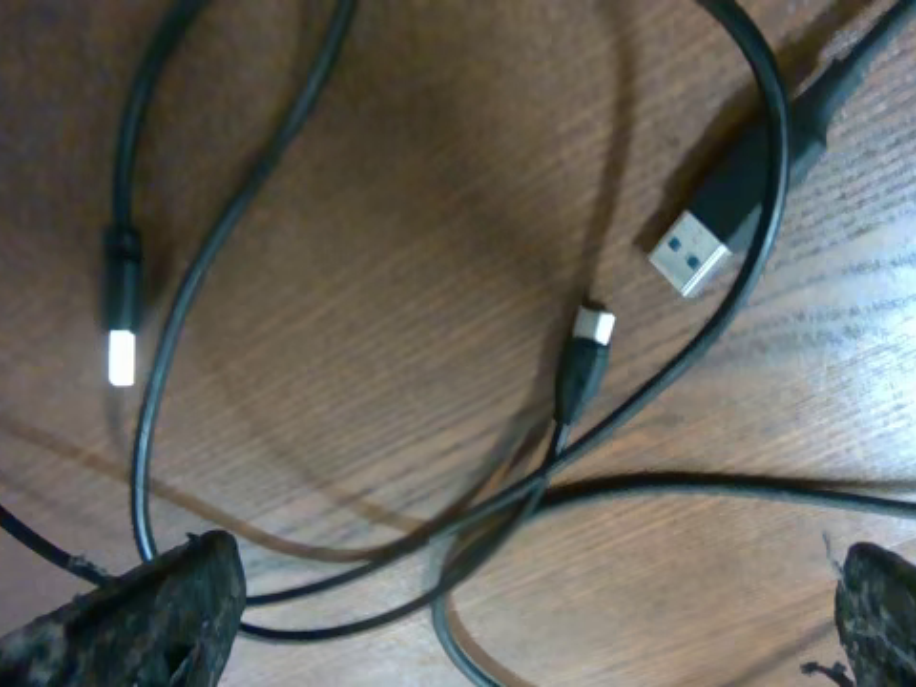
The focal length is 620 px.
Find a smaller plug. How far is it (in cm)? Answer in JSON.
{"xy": [586, 346], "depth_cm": 14.1}
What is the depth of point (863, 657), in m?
0.088
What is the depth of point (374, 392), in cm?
15.4
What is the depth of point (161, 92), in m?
0.126
